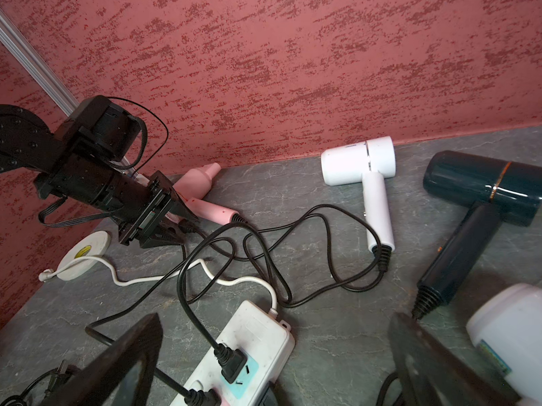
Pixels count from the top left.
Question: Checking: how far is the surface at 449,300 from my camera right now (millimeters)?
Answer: 238

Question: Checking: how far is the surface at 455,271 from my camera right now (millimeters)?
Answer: 243

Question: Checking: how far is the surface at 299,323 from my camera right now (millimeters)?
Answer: 293

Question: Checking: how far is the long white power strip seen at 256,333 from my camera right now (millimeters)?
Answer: 272

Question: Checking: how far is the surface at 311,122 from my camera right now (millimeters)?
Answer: 504

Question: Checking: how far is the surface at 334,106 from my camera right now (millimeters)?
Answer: 465

